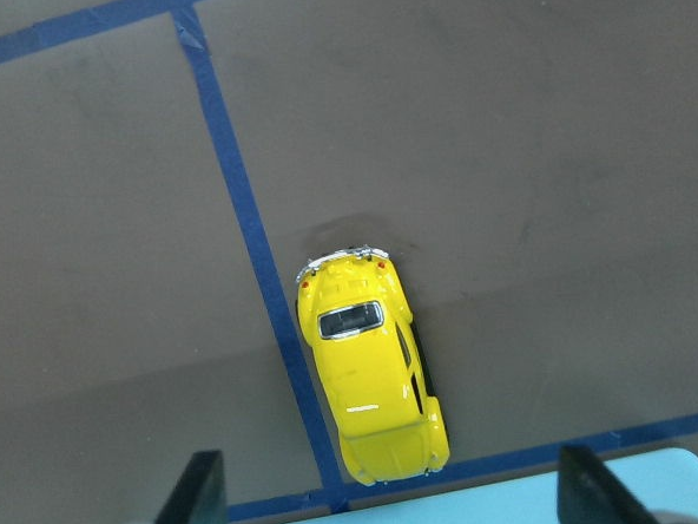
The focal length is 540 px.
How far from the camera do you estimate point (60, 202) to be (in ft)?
0.759

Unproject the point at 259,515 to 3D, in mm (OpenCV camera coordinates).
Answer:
(-44, 125, 269)

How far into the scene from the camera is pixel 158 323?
0.797 feet

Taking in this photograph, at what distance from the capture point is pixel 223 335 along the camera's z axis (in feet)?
0.797

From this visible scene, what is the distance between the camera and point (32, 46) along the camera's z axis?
0.218 metres

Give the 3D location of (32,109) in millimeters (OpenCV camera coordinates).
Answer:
(-129, -62, 221)

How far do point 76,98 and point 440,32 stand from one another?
14.6cm

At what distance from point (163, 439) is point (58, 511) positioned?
76 millimetres

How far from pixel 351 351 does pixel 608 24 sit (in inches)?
6.07

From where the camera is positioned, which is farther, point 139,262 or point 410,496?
point 410,496

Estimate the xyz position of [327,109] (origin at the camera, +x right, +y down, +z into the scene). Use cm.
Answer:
(-0.9, -6.0, 21.4)

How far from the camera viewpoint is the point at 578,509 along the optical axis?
0.435 feet

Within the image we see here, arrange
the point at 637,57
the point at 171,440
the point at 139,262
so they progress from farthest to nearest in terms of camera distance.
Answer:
1. the point at 171,440
2. the point at 139,262
3. the point at 637,57

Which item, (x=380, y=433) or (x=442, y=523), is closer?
(x=380, y=433)

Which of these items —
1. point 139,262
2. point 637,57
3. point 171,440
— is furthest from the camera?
point 171,440

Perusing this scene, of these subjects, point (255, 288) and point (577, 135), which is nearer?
point (577, 135)

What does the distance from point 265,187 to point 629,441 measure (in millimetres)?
197

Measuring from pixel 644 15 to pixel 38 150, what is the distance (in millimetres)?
242

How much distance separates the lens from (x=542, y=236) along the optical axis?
22.1 centimetres

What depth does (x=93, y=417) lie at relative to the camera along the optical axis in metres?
0.261

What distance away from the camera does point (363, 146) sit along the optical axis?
0.711 feet

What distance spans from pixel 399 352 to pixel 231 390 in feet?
0.287

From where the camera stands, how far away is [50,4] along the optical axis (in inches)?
8.43
